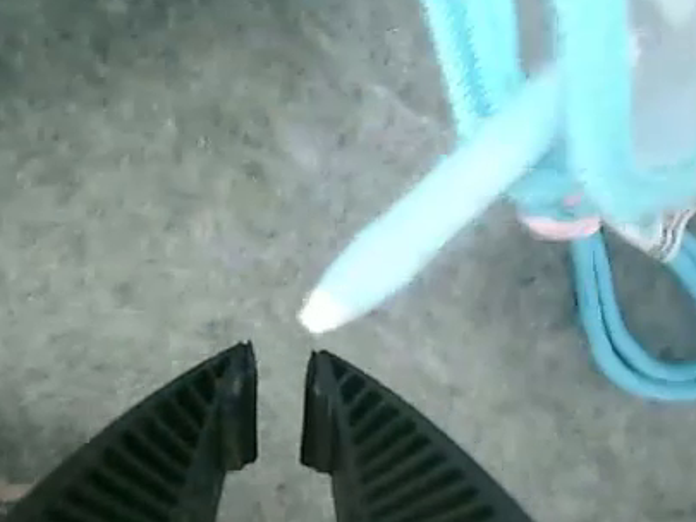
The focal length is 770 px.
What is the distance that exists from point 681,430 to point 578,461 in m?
0.034

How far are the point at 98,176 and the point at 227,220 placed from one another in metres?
0.037

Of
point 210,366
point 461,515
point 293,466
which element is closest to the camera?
point 461,515

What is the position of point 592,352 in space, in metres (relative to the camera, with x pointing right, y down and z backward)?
(0.075, 0.028, -0.240)

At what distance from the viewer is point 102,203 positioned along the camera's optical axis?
0.708 feet

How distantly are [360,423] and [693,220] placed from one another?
152 millimetres

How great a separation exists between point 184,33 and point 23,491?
0.151 metres

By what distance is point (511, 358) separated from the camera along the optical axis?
0.239m

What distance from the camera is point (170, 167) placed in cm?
21.4

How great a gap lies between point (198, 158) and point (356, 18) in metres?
0.057

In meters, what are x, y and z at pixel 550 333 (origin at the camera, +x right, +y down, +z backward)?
(0.061, 0.022, -0.237)

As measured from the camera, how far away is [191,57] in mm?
204

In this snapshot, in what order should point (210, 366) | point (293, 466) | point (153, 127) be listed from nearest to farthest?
point (210, 366), point (153, 127), point (293, 466)

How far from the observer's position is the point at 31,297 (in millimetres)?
223

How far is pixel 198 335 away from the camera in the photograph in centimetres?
23.1

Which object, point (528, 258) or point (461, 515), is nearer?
point (461, 515)

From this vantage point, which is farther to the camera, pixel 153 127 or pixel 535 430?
pixel 535 430

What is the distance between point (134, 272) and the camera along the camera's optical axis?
22.3 cm

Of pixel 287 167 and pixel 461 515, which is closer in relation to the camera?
pixel 461 515

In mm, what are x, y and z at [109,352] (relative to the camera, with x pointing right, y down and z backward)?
(-71, 28, -230)

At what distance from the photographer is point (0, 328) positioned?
22.6 centimetres

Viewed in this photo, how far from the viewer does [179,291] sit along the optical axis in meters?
0.226

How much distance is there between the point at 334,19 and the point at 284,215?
0.181 feet
